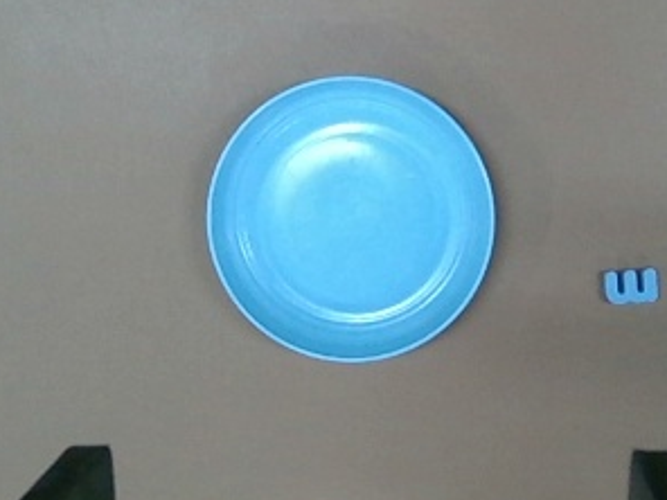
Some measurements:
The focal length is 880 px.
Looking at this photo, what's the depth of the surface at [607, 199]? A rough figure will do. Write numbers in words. Six hundred nine millimetres
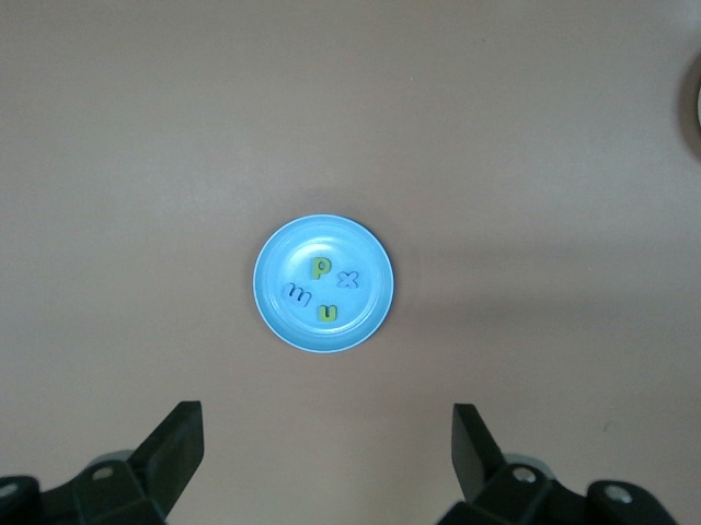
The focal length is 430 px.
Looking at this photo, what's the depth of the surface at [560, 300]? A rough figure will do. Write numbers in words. Six hundred twenty-eight millimetres
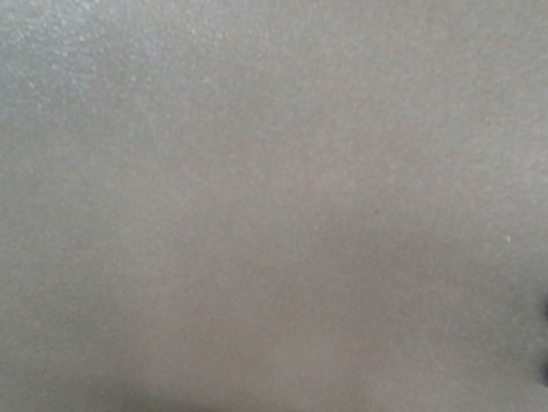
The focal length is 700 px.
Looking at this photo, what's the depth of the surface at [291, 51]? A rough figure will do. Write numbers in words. One hundred forty-two millimetres
